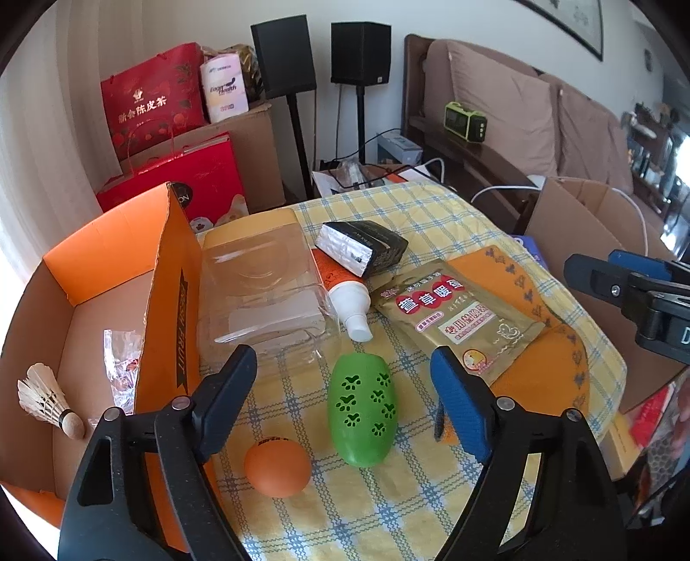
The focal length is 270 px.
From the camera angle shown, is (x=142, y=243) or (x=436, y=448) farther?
(x=142, y=243)

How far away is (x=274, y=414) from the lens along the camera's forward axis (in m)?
0.16

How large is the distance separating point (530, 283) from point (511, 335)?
80 millimetres

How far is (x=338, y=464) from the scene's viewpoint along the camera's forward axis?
0.14 metres

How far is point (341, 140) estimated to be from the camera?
2.997ft

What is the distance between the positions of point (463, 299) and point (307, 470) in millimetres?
167

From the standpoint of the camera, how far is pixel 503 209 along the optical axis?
478mm

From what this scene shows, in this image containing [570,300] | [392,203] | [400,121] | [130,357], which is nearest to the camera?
[130,357]

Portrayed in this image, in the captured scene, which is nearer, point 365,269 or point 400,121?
point 365,269

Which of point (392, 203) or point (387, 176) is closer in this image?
point (392, 203)

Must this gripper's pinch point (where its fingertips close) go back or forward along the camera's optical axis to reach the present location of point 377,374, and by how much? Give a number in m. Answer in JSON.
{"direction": "forward", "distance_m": 0.029}

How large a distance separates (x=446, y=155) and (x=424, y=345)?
27.15 inches

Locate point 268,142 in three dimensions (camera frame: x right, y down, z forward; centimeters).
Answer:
(-17.2, -31.3, 54.7)

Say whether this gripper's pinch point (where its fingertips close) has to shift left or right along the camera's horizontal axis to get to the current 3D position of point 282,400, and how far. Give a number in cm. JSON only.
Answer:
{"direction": "left", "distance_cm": 4.3}

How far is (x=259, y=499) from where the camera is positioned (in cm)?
12.0

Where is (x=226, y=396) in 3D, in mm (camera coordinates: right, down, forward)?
(-37, 38, 73)

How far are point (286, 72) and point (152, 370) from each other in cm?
69.7

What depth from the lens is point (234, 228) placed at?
20.9cm

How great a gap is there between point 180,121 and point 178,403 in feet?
1.93

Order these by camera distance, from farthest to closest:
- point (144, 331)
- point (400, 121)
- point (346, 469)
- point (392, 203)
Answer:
point (400, 121), point (392, 203), point (346, 469), point (144, 331)

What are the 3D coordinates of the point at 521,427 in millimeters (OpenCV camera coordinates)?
(51, 43, 55)

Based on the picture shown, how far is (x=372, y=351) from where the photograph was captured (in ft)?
0.64

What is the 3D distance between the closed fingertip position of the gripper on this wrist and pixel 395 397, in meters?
0.06

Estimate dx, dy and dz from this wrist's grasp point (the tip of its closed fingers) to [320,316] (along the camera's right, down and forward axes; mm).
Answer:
(-13, -12, 22)

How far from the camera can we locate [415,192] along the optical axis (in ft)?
1.17

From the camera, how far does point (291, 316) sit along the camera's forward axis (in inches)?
6.01
